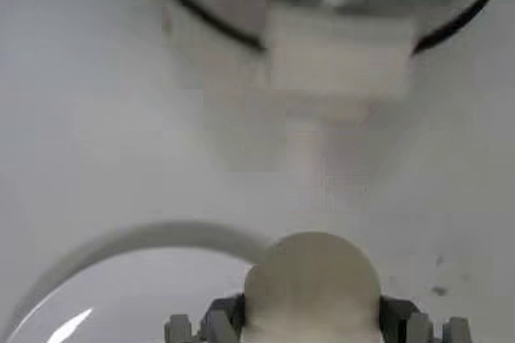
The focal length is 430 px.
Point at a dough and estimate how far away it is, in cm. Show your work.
Location: (313, 287)
Edge pixels: (245, 289), (379, 289)
Size in the image = 379 - 245 = 134 px
Actual size ≈ 7.2 cm
Depth = focal length × actual size / size in the image = 430 × 7.2 / 134 = 23.1 cm
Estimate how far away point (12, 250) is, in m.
0.381
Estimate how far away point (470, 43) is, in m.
0.460
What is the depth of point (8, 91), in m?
0.397
